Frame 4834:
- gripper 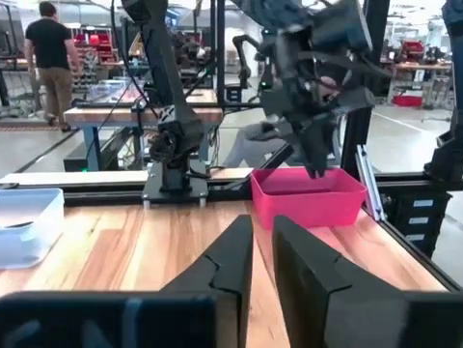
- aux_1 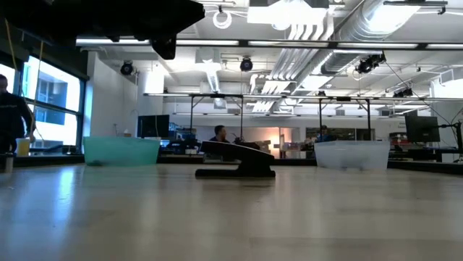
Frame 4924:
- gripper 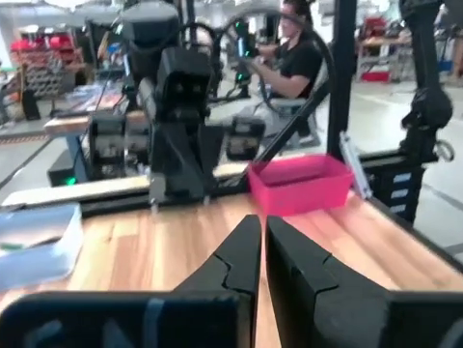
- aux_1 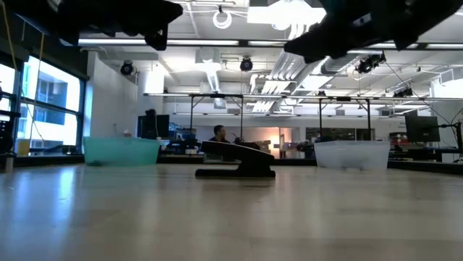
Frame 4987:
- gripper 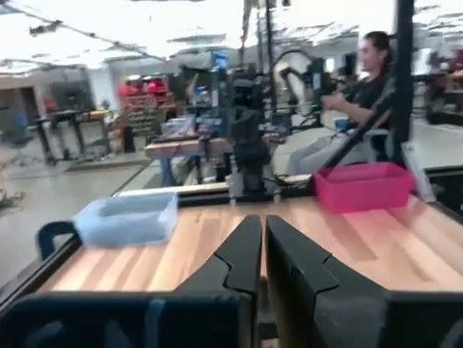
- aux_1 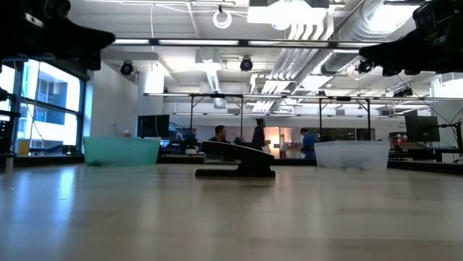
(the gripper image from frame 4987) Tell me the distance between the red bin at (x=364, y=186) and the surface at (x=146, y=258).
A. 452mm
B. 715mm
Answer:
A
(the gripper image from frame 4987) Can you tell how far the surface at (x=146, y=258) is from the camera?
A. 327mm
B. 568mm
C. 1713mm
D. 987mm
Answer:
B
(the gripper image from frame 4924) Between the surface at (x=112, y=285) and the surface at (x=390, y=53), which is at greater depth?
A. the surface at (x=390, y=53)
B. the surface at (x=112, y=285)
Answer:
A
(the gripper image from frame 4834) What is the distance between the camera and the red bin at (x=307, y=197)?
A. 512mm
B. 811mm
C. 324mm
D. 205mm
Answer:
A
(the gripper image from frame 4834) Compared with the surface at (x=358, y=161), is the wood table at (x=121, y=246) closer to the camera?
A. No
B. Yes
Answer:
B
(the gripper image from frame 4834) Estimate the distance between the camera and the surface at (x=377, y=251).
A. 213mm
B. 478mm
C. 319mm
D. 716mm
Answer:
B
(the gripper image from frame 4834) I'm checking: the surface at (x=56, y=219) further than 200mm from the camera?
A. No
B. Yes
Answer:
B
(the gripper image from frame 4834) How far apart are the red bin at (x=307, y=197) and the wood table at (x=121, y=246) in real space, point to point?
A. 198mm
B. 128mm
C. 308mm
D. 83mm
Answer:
C
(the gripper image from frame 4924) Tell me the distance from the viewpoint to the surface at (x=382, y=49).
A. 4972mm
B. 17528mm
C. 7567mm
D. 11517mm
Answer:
A
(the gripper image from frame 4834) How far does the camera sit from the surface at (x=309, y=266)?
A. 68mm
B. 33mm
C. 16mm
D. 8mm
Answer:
A
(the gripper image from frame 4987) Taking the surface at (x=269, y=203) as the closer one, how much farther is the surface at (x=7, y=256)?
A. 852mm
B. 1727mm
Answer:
B
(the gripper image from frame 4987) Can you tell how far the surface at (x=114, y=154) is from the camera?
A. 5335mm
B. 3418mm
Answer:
A
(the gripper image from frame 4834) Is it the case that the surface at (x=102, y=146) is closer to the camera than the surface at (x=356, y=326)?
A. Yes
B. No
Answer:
B
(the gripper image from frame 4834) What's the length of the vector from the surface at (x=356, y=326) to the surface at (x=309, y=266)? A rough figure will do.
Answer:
21mm
